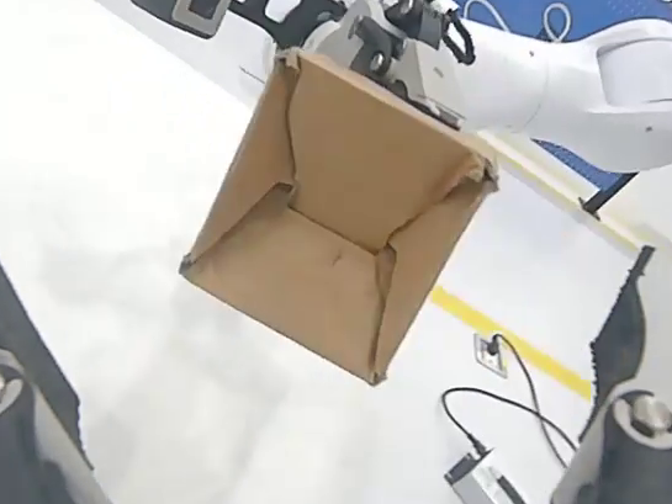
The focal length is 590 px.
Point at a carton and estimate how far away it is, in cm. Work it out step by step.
Position in the image: (340, 228)
Endpoints: (272, 330), (401, 98)
Apparent size = sqrt((401 - 272)^2 + (330 - 98)^2) = 265 px
Physical size: about 8.9 cm
Distance from the camera = focal length * physical size / apparent size = 590 * 8.9 / 265 = 19.8 cm
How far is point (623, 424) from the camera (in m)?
0.076
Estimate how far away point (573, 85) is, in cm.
45.5
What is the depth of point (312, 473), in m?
0.415
